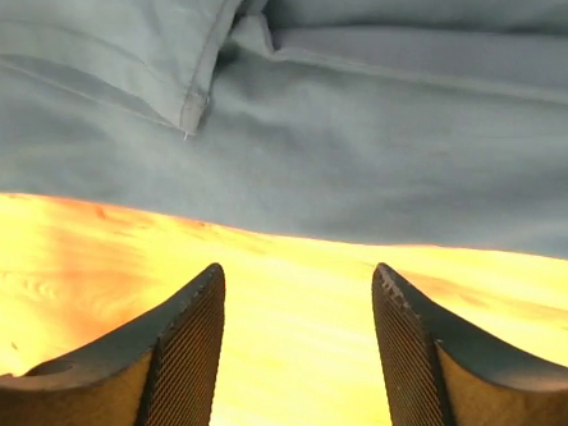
Q1. From the camera, how far is pixel (x=326, y=273), in millimeters? Just the number.
A1. 286

Q2. Which is closer: pixel (x=376, y=255), pixel (x=264, y=353)?
A2. pixel (x=376, y=255)

Q3. For my depth test, please say which of pixel (x=528, y=79) and pixel (x=319, y=77) is the farther object.
A3. pixel (x=319, y=77)

